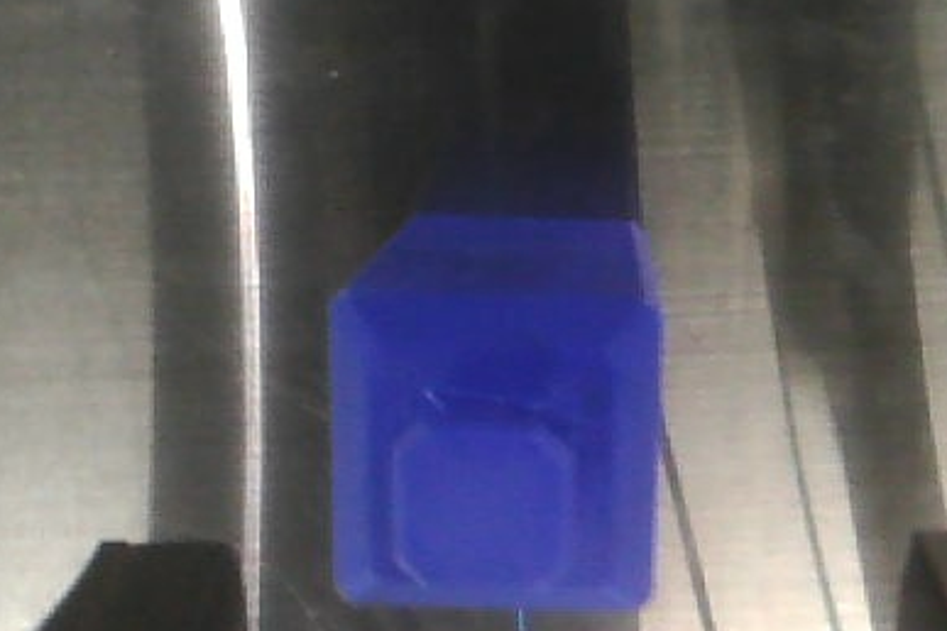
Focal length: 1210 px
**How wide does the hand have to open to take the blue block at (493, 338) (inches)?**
1.7 inches.

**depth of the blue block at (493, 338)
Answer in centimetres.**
16.1 centimetres.

